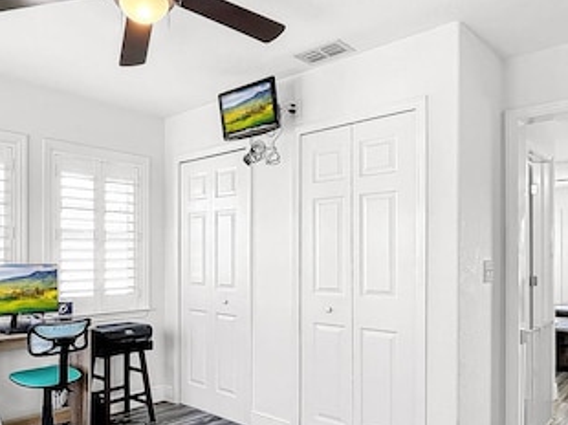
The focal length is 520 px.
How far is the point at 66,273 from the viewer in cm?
392

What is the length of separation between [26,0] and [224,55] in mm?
1627

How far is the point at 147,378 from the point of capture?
4.03 m

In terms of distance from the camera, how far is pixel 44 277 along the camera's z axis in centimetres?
347

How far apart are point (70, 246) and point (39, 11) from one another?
1.85 meters

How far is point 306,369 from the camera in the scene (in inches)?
146

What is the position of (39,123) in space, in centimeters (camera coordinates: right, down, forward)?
(-190, -68, 384)

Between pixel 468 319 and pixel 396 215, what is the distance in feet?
2.42

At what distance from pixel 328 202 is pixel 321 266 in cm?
45

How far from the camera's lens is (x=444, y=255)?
317 cm

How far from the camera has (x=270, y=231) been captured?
4004mm

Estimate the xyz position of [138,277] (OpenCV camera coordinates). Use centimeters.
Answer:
(-132, 59, 448)

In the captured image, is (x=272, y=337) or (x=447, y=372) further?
(x=272, y=337)

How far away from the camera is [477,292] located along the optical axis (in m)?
3.33

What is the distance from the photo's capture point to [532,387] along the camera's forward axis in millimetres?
3892

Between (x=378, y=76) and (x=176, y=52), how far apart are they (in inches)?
51.1

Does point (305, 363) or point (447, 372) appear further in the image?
point (305, 363)

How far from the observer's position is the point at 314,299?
3.71 m

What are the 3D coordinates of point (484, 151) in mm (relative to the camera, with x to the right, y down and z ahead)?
(1197, -357, 3493)

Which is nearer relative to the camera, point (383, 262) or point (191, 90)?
point (383, 262)

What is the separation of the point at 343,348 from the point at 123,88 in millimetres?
2563
